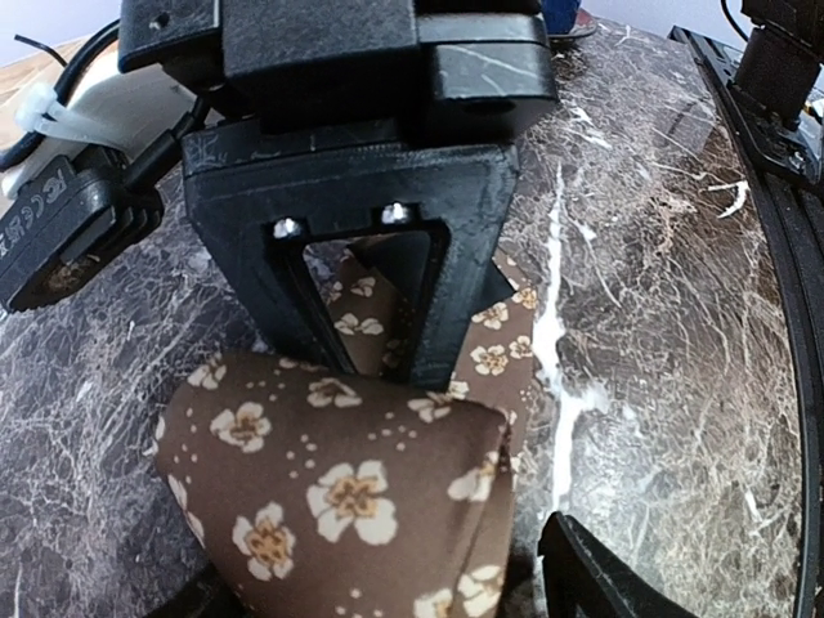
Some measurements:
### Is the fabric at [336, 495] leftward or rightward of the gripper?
Left.

